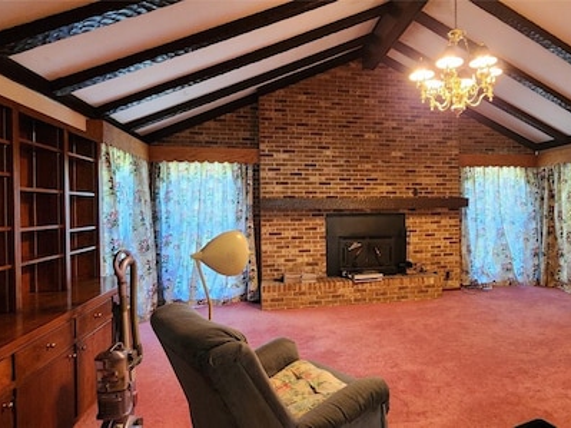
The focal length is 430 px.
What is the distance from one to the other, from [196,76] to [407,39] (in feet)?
8.54

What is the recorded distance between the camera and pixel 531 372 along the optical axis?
3.00 metres

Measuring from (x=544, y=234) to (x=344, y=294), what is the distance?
10.7 ft

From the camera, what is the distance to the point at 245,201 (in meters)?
5.83

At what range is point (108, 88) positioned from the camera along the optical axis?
3.68m

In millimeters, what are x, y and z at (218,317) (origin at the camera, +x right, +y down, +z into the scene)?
(-736, 1168, 5082)

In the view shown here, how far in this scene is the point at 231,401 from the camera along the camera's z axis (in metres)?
1.60

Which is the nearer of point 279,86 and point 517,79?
point 517,79

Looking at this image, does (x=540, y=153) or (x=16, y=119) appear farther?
(x=540, y=153)

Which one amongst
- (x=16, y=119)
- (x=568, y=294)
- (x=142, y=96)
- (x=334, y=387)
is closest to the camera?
(x=334, y=387)

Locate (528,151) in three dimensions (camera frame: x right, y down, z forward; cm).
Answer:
(378, -98, 630)

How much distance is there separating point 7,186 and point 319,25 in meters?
2.81

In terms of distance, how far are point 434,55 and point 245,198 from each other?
297 centimetres

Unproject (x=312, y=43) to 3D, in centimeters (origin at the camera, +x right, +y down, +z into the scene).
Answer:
(30, -177, 453)

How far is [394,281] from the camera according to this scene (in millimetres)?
5491

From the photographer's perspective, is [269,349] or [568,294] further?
[568,294]

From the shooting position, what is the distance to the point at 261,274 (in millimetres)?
5860

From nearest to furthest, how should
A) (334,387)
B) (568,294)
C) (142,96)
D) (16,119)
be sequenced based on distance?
(334,387)
(16,119)
(142,96)
(568,294)

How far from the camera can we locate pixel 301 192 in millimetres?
5761

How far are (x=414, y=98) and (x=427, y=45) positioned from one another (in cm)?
115

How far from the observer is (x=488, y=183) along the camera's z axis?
6208 millimetres

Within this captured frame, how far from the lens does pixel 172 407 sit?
2879mm

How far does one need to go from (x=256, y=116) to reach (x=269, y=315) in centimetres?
268
